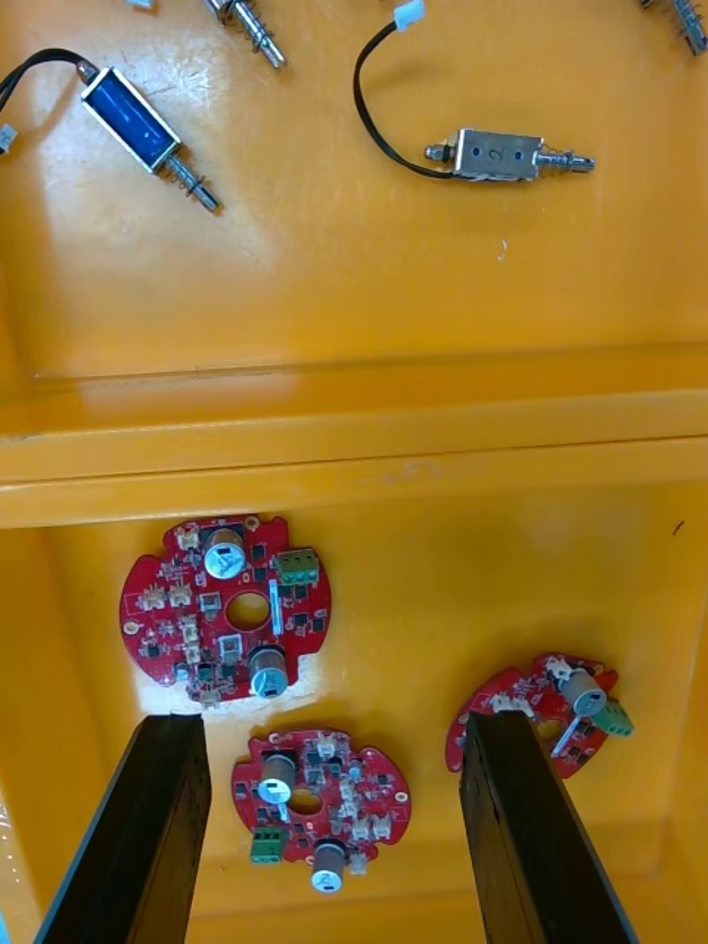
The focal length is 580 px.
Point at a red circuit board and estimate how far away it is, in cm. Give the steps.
Position in the image: (177, 592)
Edges: (123, 633), (326, 580)
Size in pixels = √((326 − 123)² + (633 − 580)²) = 210 px
True size ≈ 9.0 cm
Distance = focal length × true size ÷ size in pixels = 580 × 9.0 ÷ 210 = 24.9 cm
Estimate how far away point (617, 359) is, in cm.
22.4
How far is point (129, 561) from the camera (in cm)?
25.3
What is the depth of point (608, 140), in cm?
21.2
